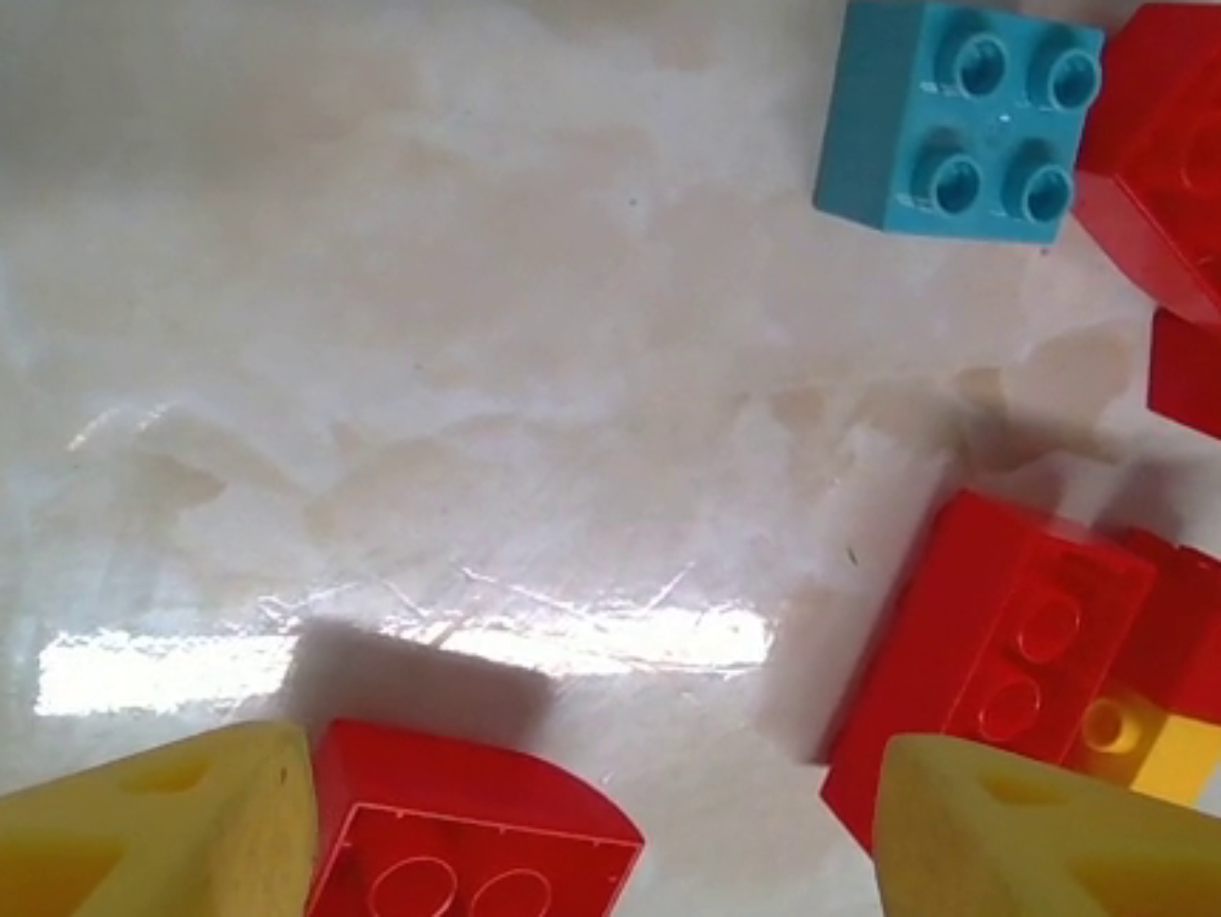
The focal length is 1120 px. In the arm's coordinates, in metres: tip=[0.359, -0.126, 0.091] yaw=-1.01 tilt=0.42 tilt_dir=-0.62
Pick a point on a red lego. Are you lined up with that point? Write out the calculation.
Red lego: pixel (1216, 188)
Spot straight below the gripper: (393, 467)
Gap right in the image ≈ 0.125 m
Gap up in the image ≈ 0.038 m
Image right, in the arm's axes = (cos(yaw), sin(yaw)) = (cos(-1.01), sin(-1.01)) = (0.532, -0.847)
Image up, in the arm's axes = (-sin(yaw), cos(yaw)) = (0.847, 0.532)
Move = gap right × image right + gap up × image up = 0.125 × (0.532, -0.847) + 0.038 × (0.847, 0.532) = (0.099, -0.086) m
Target = tip + move = (0.359, -0.126) + (0.099, -0.086) = (0.458, -0.212) m
Length of the move = √(0.099² + (-0.086)²) = 0.131 m
Lined up (within 0.02 m)? 0.131 ≥ 0.02, so no
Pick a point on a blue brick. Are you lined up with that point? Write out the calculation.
Blue brick: pixel (958, 109)
Spot straight below the gripper: (393, 467)
Gap right in the image ≈ 0.076 m
Gap up in the image ≈ 0.050 m
Image right, in the arm's axes = (cos(yaw), sin(yaw)) = (cos(-1.01), sin(-1.01)) = (0.532, -0.847)
Image up, in the arm's axes = (-sin(yaw), cos(yaw)) = (0.847, 0.532)
Move = gap right × image right + gap up × image up = 0.076 × (0.532, -0.847) + 0.050 × (0.847, 0.532) = (0.083, -0.038) m
Target = tip + move = (0.359, -0.126) + (0.083, -0.038) = (0.442, -0.164) m
Length of the move = √(0.083² + (-0.038)²) = 0.091 m
Lined up (within 0.02 m)? 0.091 ≥ 0.02, so no
